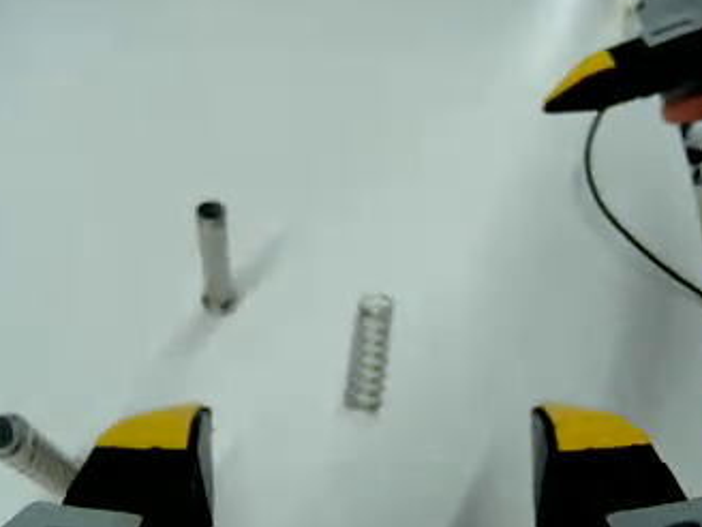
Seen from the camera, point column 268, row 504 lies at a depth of 149 millimeters.
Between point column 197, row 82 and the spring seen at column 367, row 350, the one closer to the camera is the spring seen at column 367, row 350.
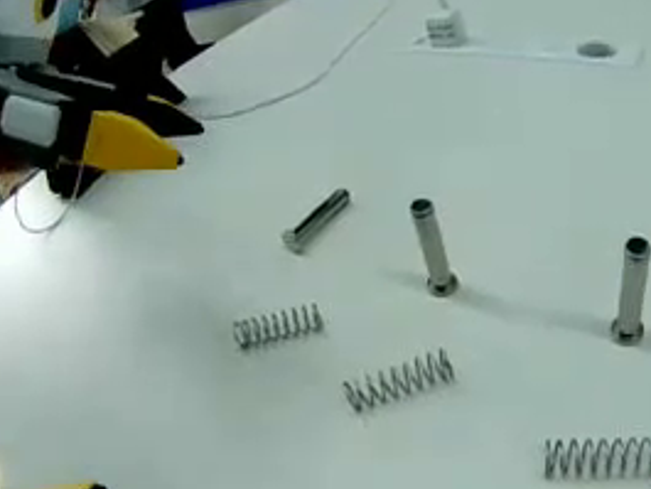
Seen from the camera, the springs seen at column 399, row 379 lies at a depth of 244 millimeters.
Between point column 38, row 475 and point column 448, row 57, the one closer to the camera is point column 38, row 475.
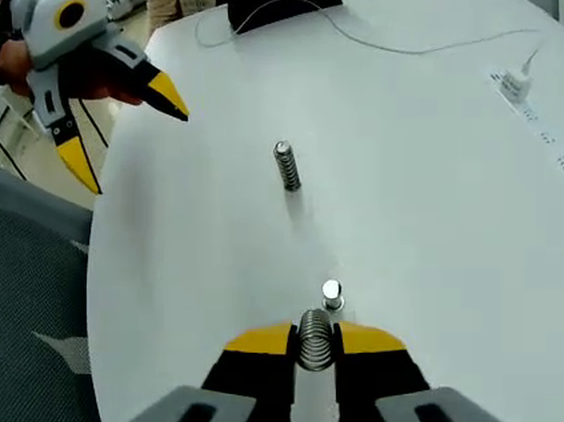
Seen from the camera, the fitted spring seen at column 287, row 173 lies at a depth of 240 millimeters.
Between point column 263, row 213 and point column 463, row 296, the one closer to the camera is point column 463, row 296.
